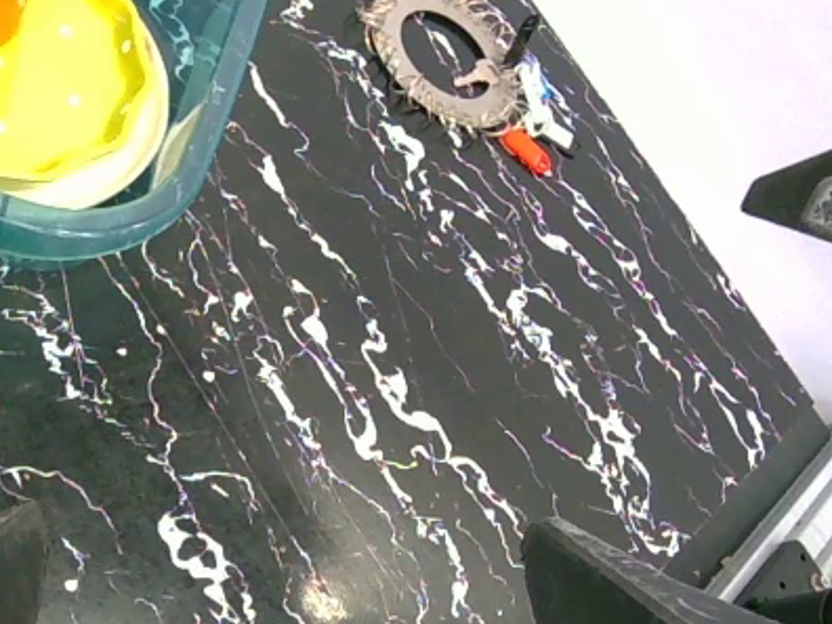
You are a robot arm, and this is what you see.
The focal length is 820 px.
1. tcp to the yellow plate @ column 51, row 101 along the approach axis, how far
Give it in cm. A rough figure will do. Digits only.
34
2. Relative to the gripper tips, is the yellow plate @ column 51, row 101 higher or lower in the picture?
higher
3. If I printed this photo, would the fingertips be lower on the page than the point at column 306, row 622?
no
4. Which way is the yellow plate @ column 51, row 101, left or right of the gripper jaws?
left
